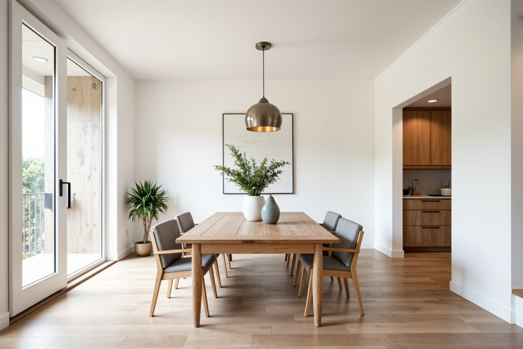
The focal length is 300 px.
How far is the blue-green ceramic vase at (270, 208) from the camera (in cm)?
294.1
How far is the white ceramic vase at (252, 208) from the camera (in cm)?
315.8
